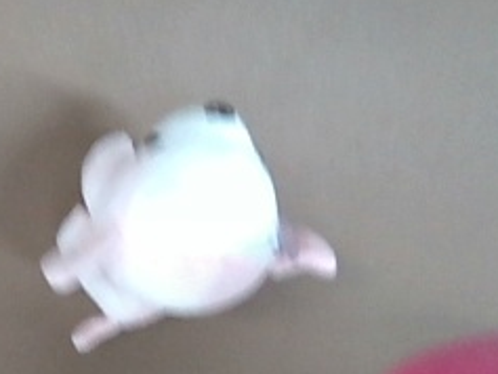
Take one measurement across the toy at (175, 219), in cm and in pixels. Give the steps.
True size: about 10.0 cm
Endpoints: (150, 134), (204, 314)
Size in the image = sqrt((204 - 150)^2 + (314 - 134)^2) = 188 px
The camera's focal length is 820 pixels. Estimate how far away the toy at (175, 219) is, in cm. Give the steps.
Depth = focal length * true size / size in the image = 820 * 10.0 / 188 = 43.6 cm
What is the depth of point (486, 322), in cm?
68.5
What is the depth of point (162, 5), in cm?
53.4
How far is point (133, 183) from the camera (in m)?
0.421
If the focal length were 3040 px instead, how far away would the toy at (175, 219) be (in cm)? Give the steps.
Depth = focal length * true size / size in the image = 3040 * 10.0 / 188 = 161.7 cm
